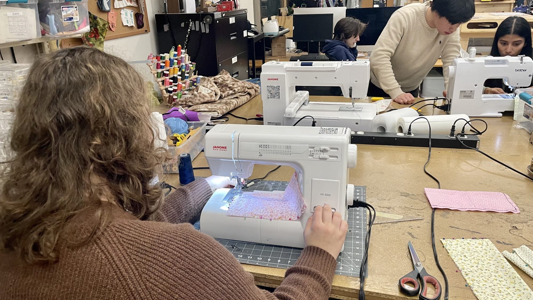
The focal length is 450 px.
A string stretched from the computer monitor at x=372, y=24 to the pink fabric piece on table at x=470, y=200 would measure 2.32 m.
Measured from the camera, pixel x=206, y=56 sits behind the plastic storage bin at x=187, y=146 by 1.04 m.
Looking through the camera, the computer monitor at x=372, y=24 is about 3.32 m away.
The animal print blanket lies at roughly 2.20 m from the camera.
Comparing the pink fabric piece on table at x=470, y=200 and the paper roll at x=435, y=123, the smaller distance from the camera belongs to the pink fabric piece on table.
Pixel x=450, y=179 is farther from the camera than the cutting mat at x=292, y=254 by 0.28 m.
